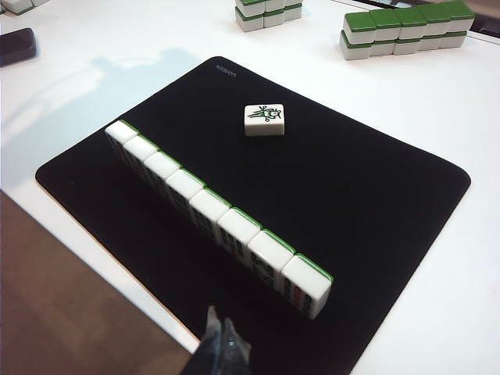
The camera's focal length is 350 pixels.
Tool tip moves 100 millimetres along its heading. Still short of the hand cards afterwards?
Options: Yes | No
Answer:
Yes
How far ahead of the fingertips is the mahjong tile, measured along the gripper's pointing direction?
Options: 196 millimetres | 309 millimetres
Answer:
309 millimetres
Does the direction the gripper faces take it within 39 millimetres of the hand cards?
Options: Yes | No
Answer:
No
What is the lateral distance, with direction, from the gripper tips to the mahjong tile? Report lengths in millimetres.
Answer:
right by 14 millimetres
